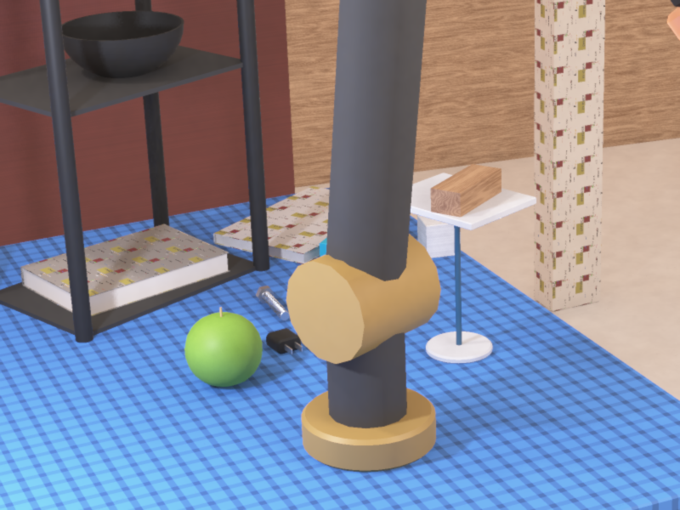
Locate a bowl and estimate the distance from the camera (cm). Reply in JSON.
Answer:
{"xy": [122, 52], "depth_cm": 195.6}

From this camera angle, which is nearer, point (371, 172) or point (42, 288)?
point (371, 172)

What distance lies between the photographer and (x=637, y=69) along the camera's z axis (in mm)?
5486

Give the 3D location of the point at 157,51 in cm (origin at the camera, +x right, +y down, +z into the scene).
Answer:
(-21.2, -23.7, 197.6)

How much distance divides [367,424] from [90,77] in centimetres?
61.3

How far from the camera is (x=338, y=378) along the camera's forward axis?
1649 mm

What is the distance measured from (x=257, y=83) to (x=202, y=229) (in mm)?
306

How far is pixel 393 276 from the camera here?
63.18 inches

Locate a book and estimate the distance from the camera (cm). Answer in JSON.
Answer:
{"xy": [129, 269], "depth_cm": 208.7}

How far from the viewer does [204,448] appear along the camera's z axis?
170.5 centimetres

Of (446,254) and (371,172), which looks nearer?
(371,172)

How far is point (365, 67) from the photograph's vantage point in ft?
4.937

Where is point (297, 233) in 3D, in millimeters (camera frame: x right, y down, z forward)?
(-56, -28, 2227)

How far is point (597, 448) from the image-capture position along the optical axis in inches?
65.81

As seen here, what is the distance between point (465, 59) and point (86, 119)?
2.869 m

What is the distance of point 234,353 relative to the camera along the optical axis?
70.67 inches

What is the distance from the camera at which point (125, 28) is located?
208.7 cm

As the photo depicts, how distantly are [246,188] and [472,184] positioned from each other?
0.980 m

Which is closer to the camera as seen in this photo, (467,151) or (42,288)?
(42,288)
